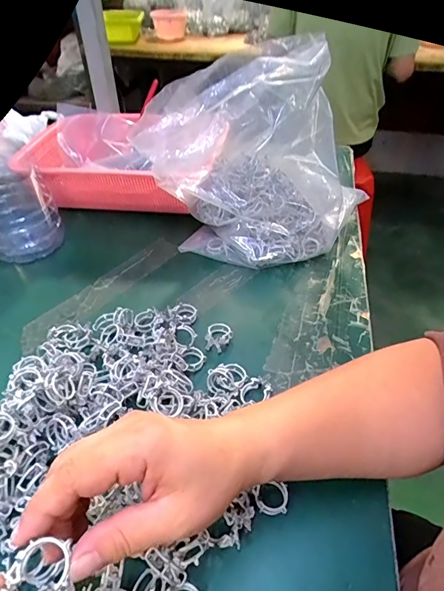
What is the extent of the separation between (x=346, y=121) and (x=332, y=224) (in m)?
0.709

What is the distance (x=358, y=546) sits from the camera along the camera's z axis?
27.1cm

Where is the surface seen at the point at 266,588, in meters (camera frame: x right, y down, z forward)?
(0.029, 0.188, 0.254)

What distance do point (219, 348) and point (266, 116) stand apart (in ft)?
0.816

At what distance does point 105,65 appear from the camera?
2.055 ft

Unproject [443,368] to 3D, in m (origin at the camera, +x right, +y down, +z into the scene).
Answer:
(0.165, 0.055, 0.295)

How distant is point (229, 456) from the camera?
222 mm

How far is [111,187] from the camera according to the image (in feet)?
1.801

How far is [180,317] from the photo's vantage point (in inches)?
16.69

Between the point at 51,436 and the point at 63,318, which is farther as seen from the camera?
the point at 63,318

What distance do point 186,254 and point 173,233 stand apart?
0.161ft

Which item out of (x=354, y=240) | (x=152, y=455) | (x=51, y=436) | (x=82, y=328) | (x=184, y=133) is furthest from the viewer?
(x=354, y=240)

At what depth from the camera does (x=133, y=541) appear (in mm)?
193

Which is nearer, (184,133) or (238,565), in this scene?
(238,565)

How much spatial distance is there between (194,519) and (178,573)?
0.235 ft

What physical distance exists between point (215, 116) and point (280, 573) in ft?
1.320

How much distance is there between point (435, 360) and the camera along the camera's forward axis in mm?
302

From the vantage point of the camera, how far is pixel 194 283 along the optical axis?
47.8 centimetres

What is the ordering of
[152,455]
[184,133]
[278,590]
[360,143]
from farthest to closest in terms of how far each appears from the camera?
[360,143] > [184,133] > [278,590] > [152,455]

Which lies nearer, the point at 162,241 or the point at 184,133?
the point at 184,133

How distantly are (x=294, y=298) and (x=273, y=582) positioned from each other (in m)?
0.272

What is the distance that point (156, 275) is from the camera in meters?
0.493

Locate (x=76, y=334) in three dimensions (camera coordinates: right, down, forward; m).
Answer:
(-0.150, 0.040, 0.409)
